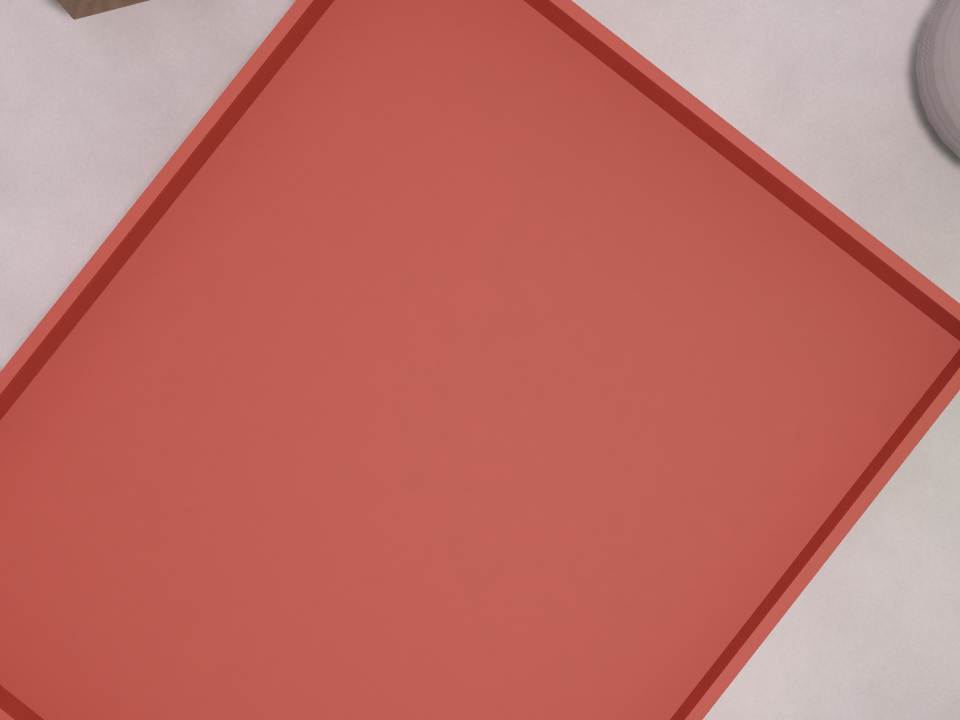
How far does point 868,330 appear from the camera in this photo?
27.12 inches

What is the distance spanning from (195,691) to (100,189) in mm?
129

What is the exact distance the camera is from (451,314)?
2.261 ft

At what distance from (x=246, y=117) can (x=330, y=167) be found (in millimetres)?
25

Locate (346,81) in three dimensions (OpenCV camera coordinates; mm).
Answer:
(-34, -70, 692)

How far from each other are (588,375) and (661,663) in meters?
0.07

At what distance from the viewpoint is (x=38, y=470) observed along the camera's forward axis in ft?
2.26

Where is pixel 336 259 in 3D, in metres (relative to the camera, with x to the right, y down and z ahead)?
(-0.036, -0.025, 0.690)

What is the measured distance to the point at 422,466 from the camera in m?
0.69

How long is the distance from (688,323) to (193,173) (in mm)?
130

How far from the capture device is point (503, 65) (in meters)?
0.69

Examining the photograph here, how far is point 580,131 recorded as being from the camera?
0.69m

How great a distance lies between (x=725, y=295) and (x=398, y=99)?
0.10 metres

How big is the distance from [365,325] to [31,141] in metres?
0.10

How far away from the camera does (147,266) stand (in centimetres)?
69.0

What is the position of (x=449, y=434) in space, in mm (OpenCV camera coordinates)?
(-8, 19, 688)

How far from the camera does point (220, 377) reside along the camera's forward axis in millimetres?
688

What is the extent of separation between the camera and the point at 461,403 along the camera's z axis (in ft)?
2.26
